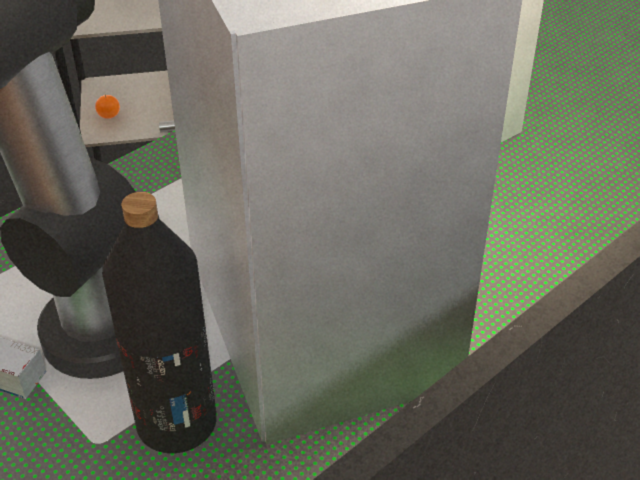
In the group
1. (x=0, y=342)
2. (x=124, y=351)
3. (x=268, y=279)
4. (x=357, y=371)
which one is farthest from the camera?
(x=0, y=342)

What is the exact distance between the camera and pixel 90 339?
1.088m

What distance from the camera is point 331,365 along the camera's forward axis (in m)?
0.978

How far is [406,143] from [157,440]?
1.395 feet

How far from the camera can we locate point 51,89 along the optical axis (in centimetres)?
90.6

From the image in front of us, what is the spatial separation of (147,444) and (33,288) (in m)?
0.294

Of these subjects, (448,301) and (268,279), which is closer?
(268,279)

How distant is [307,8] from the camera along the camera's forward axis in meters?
0.722

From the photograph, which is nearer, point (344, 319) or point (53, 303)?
point (344, 319)

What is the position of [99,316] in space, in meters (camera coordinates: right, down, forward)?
(-0.245, 0.085, 1.067)

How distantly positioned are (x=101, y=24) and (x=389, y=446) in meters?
1.904

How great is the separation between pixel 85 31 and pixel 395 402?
1468 millimetres

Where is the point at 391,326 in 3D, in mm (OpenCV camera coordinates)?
(72, 87, 971)

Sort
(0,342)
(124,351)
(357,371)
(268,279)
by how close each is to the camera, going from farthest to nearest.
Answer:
(0,342) > (357,371) > (124,351) > (268,279)

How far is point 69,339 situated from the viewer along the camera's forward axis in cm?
109.2

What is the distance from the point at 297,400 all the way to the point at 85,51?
259.0 centimetres

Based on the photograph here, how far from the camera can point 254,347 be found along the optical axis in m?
0.929

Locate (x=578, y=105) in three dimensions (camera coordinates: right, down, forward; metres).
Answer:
(0.400, -0.208, 1.490)

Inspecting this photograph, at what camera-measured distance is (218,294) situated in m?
1.085

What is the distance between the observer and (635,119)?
146.2cm

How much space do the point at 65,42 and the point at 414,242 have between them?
0.385 m

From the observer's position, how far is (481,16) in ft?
2.484

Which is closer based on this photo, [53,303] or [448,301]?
[448,301]
